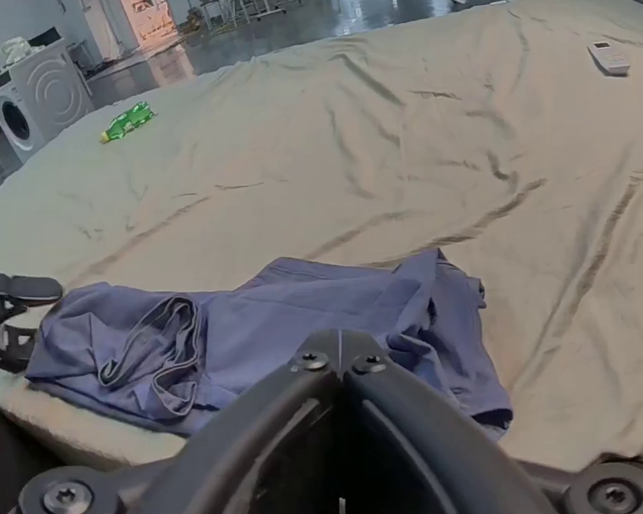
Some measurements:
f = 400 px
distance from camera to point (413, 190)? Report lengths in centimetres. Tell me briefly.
Close to 43.9 centimeters.
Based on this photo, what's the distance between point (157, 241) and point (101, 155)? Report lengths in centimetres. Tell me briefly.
roughly 54.3 centimeters
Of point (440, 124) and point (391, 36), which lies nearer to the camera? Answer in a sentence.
I'd say point (440, 124).
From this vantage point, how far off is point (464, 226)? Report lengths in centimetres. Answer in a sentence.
I'd say 37.6 centimeters.
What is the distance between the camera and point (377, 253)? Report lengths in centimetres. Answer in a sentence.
Its depth is about 38.9 centimeters.
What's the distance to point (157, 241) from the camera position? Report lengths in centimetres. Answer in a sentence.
It's roughly 51.8 centimeters from the lens.
